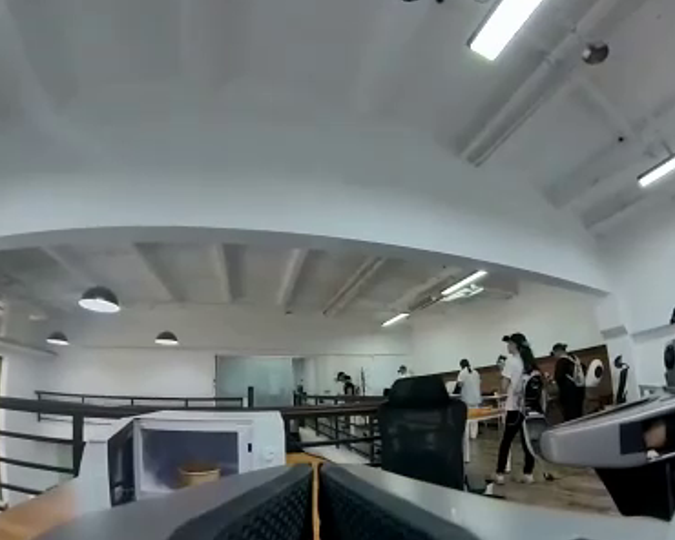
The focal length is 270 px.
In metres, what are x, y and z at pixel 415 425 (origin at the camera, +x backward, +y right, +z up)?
(-1.337, 0.449, -0.847)

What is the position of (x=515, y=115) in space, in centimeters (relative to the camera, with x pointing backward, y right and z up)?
(-247.3, 178.2, 162.1)

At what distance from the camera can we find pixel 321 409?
4.873 ft

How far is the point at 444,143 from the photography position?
120.58 inches

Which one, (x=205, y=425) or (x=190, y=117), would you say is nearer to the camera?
(x=205, y=425)

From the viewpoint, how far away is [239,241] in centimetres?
192.3

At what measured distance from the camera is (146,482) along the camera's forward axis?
494mm

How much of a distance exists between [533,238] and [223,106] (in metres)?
3.514

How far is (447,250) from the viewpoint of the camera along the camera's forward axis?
2.335m

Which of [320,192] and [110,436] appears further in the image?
[320,192]

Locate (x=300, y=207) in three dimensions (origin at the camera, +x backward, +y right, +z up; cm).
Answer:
(-204.8, -27.2, 47.2)

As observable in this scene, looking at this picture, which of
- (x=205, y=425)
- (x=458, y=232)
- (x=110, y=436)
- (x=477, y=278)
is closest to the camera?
(x=110, y=436)

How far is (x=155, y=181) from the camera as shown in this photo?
5.870 feet

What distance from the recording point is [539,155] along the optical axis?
10.123ft

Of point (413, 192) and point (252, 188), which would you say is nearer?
point (252, 188)

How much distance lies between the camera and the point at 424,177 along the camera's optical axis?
8.759ft

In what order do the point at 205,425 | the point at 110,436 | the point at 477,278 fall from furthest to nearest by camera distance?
1. the point at 477,278
2. the point at 205,425
3. the point at 110,436

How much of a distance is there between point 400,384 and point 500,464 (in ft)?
9.422

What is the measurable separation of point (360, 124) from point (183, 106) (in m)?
1.667

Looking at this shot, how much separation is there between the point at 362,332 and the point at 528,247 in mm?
4061

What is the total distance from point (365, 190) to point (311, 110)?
41.05 inches

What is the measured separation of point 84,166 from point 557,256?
489.7 cm

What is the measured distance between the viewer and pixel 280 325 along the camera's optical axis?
240.69 inches
